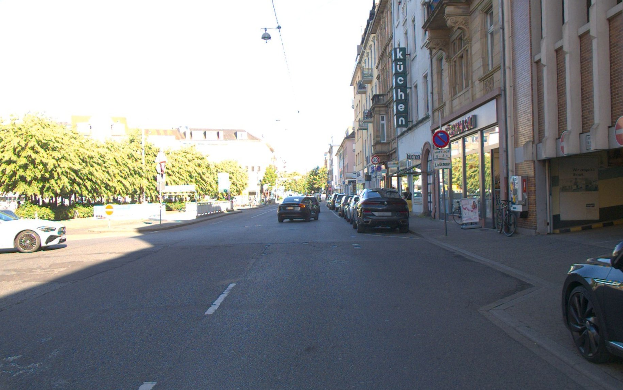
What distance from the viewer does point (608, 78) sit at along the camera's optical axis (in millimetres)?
12040

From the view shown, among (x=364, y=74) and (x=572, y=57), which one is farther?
(x=364, y=74)

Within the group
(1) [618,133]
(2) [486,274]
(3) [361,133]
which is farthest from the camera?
(3) [361,133]

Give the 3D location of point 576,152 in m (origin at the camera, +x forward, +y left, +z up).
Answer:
(13.39, -6.50, 0.99)

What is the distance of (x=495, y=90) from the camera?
18.8 metres

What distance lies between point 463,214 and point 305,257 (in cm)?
979

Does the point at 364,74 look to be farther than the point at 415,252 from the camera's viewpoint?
Yes

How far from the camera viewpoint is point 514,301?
315 inches

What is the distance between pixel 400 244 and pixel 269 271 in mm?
6179

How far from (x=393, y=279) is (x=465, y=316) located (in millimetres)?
2653

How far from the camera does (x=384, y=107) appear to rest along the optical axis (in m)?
45.0

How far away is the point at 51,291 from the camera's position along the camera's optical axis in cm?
988

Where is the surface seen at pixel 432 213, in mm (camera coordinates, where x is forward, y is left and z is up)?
(28618, -6335, -900)

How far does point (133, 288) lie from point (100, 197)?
47126mm

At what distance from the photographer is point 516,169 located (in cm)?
1743

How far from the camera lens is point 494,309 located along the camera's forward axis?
24.9 ft

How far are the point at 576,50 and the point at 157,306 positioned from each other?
11400 mm

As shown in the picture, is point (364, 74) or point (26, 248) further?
point (364, 74)

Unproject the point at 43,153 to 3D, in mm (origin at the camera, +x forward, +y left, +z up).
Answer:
(36235, 17500, 2557)

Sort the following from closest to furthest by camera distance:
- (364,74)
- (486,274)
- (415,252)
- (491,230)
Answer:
(486,274), (415,252), (491,230), (364,74)

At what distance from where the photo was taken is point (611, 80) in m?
12.0

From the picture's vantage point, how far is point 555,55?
14668 mm

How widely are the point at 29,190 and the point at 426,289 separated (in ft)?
114
